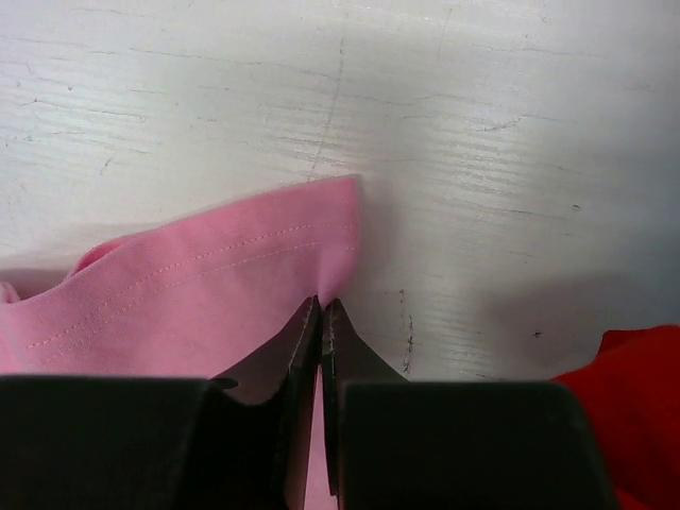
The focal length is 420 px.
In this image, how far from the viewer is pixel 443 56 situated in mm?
123

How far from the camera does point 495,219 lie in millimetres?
134

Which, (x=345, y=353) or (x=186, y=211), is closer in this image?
(x=345, y=353)

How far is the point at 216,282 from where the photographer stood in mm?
149

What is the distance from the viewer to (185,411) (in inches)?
1.29

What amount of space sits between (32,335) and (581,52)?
20.7 centimetres

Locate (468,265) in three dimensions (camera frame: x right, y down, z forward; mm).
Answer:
(43, 1, 139)

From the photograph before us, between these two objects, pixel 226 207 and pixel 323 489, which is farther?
pixel 226 207

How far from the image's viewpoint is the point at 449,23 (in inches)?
4.76

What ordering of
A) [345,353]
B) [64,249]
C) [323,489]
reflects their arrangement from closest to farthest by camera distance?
1. [323,489]
2. [345,353]
3. [64,249]

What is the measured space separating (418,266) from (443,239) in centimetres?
1.2

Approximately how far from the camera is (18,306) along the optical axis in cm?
15.0

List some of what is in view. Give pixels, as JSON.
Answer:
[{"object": "red cloth", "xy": [627, 393]}]

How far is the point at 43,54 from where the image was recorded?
0.14 metres

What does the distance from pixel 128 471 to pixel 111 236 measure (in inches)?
5.53

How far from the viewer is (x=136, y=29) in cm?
13.0

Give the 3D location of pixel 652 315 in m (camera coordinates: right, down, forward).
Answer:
(0.104, 0.018, 0.137)

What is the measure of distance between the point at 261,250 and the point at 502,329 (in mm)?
88
